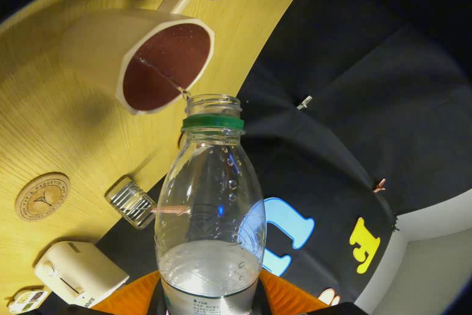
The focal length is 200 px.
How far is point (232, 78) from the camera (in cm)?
50.9
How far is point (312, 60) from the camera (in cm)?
62.3
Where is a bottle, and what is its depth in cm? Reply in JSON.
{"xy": [209, 223], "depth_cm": 9.2}
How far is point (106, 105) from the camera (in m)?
0.228
